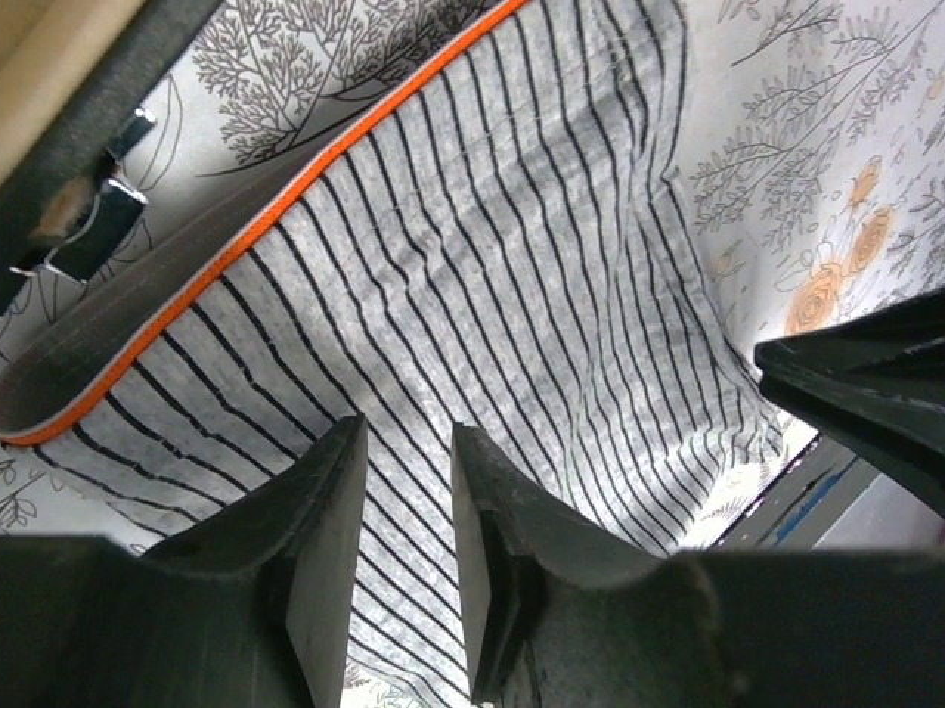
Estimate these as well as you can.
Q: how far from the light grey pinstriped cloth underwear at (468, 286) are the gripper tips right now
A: 41 millimetres
